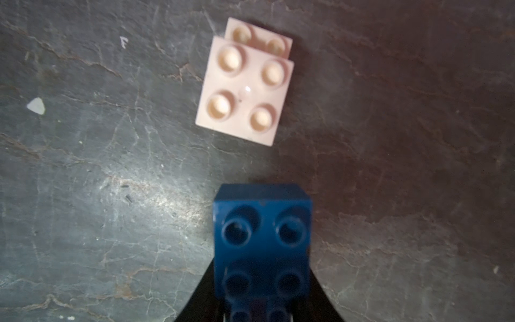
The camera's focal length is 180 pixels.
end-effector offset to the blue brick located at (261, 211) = 0.1 inches right, 1.9 inches up and 0.7 inches back.
